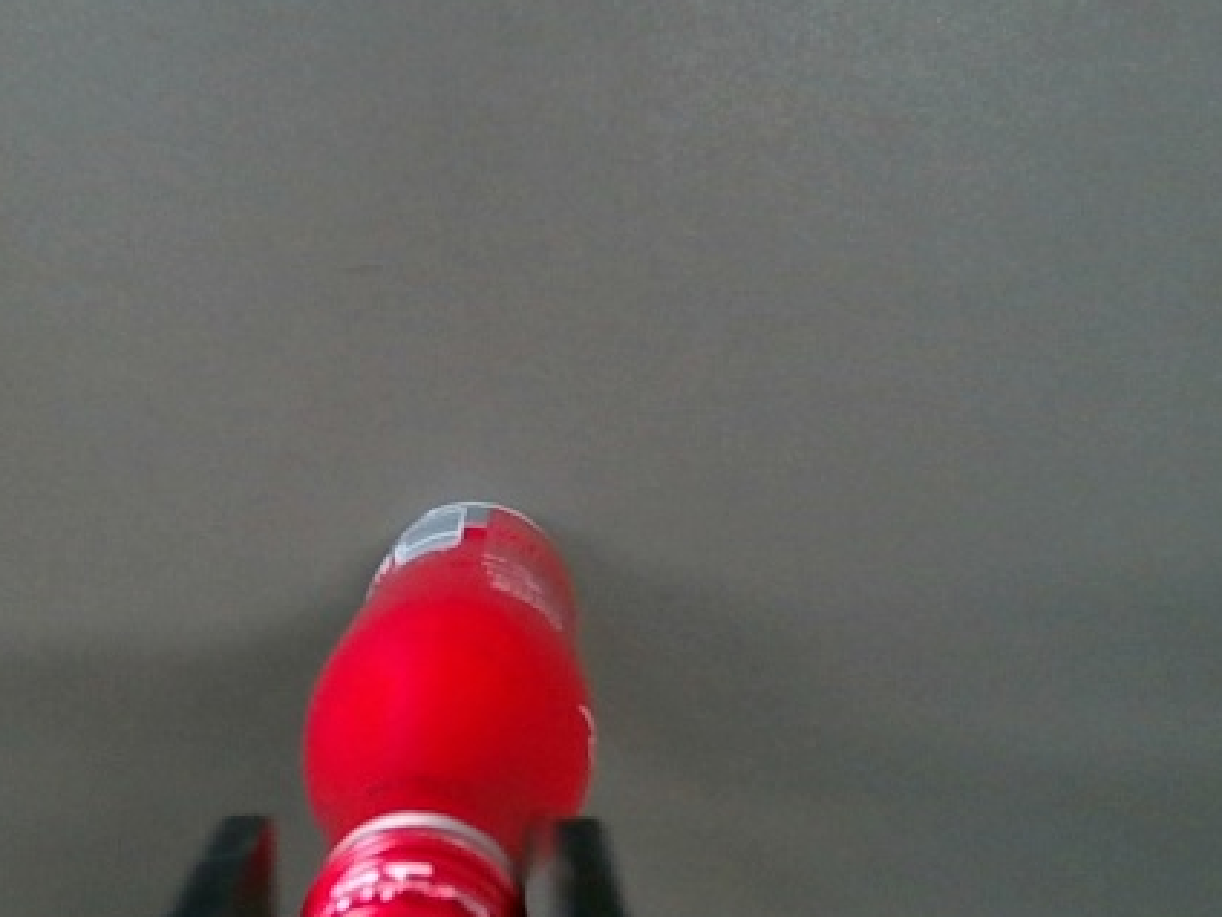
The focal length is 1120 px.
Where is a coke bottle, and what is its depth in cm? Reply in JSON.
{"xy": [448, 725], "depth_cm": 15.8}
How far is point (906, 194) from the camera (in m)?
0.288
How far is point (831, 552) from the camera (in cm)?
30.4
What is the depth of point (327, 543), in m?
0.306
